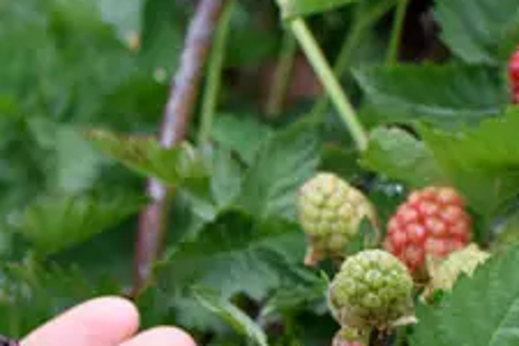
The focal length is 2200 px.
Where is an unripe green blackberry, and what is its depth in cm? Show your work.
Position in the image: (331, 215)
Opposite edges: (326, 259), (333, 174)
Apparent size = √((333 - 326)² + (259 - 174)²) = 85 px
True size ≈ 1.7 cm
Depth = focal length × true size / apparent size = 2200 × 1.7 / 85 = 44.0 cm
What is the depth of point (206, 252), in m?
0.480
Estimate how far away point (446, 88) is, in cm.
49.6
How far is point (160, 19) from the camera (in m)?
0.595
